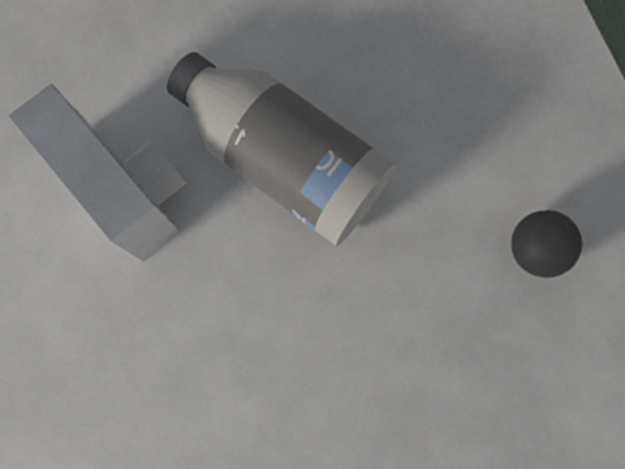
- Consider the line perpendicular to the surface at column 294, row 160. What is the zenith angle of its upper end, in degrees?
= 20
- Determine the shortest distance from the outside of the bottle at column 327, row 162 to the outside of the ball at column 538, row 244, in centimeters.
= 8
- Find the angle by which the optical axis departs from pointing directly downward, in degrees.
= 12
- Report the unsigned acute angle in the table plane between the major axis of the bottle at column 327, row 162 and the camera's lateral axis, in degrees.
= 37
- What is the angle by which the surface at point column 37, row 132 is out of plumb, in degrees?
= 90
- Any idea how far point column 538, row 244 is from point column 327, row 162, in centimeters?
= 13
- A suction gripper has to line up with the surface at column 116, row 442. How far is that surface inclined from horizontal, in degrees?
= 0
